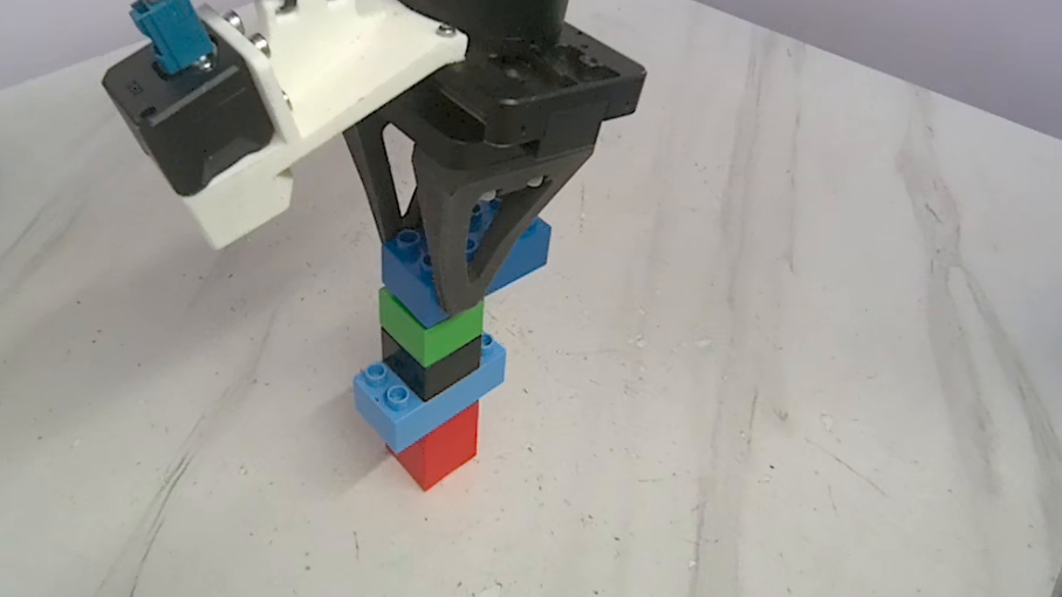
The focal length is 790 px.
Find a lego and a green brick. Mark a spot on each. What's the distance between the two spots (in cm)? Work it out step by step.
Lego: pixel (406, 417), depth ≈ 33.6 cm
Green brick: pixel (430, 344), depth ≈ 31.3 cm
Offset in the image plane ≈ 3.3 cm
Depth offset = 33.6 - 31.3 = 2.3 cm
Total distance = √(offset in the image plane² + depth offset²) = √(3.3² + 2.3²) = 4.0 cm
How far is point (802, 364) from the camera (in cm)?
44.7
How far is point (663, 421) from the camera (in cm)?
41.2
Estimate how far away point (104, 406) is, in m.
0.401
